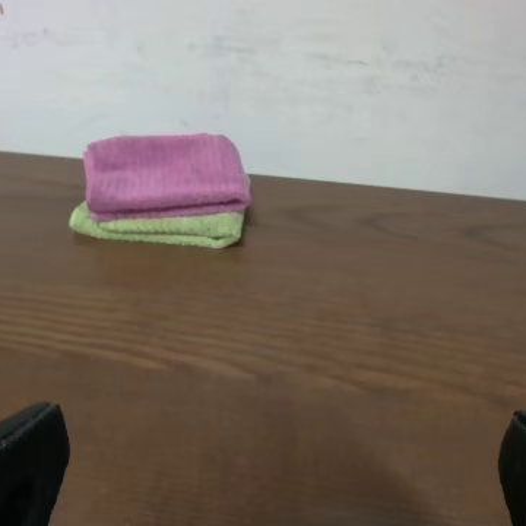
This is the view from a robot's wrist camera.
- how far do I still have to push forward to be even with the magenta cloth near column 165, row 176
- 38.7 cm.
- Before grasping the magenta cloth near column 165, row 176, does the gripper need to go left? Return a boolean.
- True
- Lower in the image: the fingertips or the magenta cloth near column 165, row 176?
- The fingertips.
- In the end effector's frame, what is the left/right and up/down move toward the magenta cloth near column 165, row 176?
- 11.3 cm to the left and 5.6 cm down.
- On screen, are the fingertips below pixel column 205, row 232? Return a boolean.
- True.
